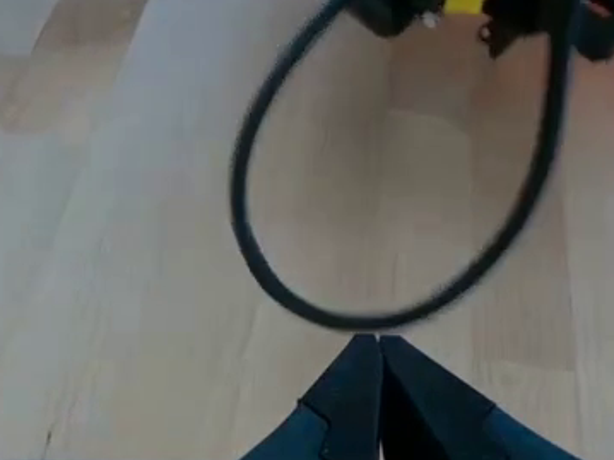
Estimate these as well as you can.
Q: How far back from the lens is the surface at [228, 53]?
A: about 30.5 cm
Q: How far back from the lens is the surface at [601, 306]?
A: about 24.9 cm
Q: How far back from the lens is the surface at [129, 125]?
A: about 27.4 cm
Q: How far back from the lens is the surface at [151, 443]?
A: about 20.2 cm
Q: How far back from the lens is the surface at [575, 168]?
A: about 28.8 cm
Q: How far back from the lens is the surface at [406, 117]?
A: about 29.5 cm
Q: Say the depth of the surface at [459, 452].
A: about 6.0 cm
